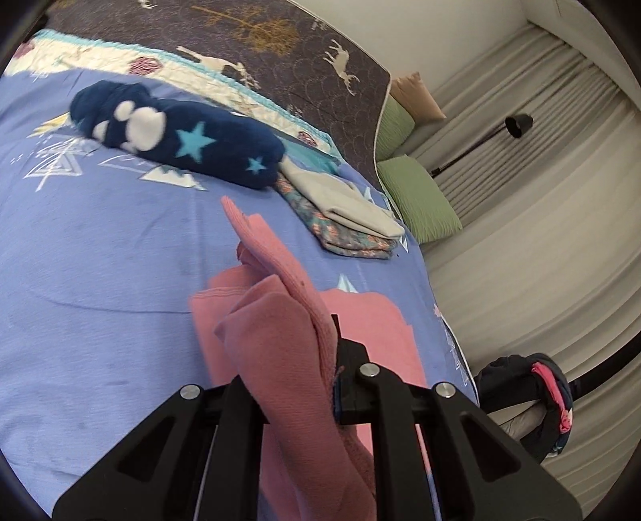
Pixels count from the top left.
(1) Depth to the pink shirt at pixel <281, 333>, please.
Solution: About 0.08 m
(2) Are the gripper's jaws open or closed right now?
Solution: Closed on some fabric
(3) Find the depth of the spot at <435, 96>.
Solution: About 1.29 m
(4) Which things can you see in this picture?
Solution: I can see a black gripper, pink fabric, a blue bedsheet, a navy bundle with stars, folded cloths, green cushions, a black lamp, pale curtains and a pile of dark clothing.
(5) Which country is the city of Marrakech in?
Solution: Marrakech is in Morocco.
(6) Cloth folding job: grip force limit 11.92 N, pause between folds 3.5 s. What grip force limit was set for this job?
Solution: 11.92 N
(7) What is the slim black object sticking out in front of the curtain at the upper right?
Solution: It looks like a black lamp on a thin arm.
